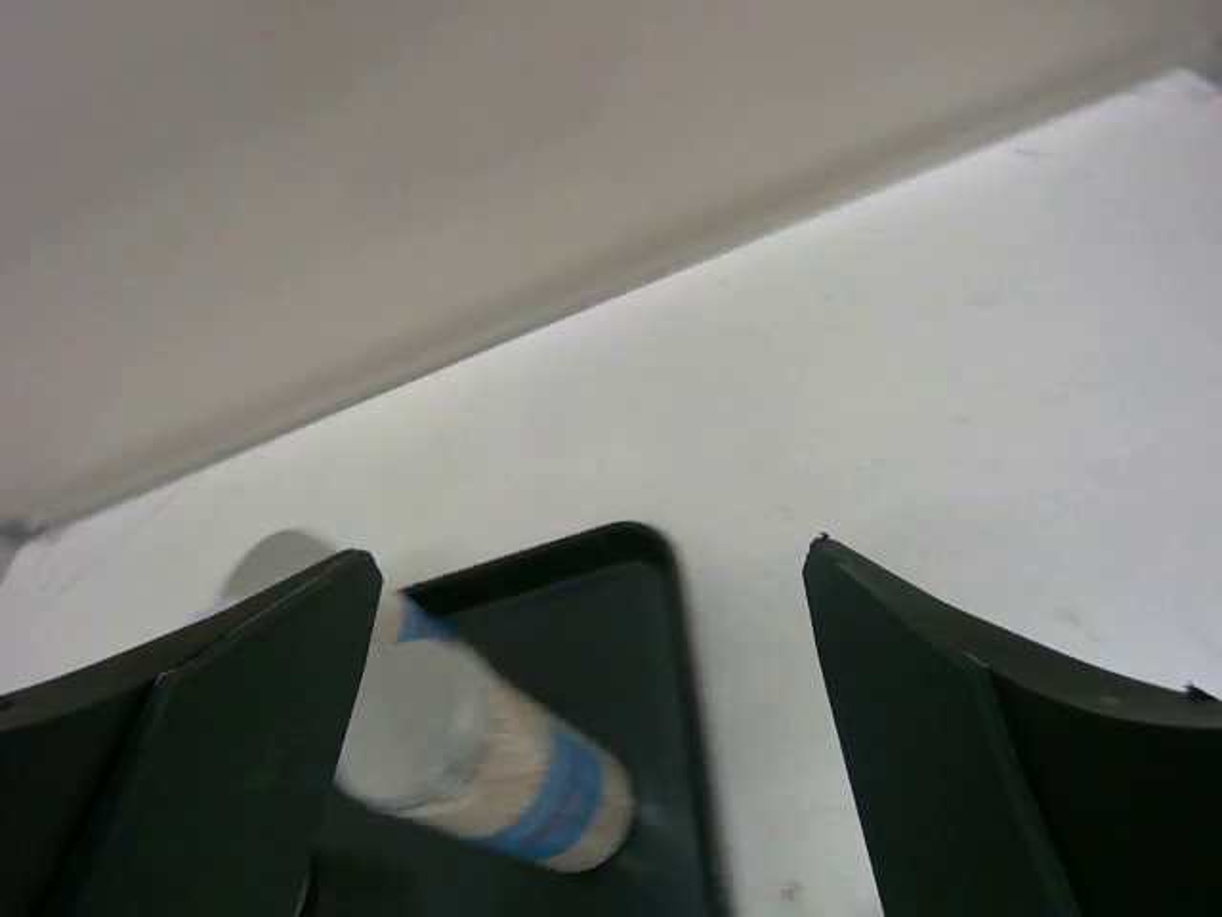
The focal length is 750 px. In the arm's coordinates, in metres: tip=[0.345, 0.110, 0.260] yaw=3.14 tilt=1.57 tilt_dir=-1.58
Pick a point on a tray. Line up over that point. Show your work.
Tray: at (575, 619)
Going straight down, the gripper lands at: (841, 844)
Gap right in the picture ~ -0.125 m
Gap up in the picture ~ 0.134 m
Picture right, in the arm's axes = (cos(yaw), sin(yaw)) = (cos(3.14), sin(3.14)) = (-1.000, 0.002)
Picture up, in the arm's axes = (-sin(yaw), cos(yaw)) = (-0.002, -1.000)
Move = gap right * picture right + gap up * picture up = -0.125 * (-1.000, 0.002) + 0.134 * (-0.002, -1.000) = (0.125, -0.134) m
New position = tip + move = (0.345, 0.110) + (0.125, -0.134) = (0.470, -0.024) m
Length of the move = sqrt(0.125**2 + (-0.134)**2) = 0.183 m
Lined up already (within 0.02 m)? 0.183 >= 0.02, so no
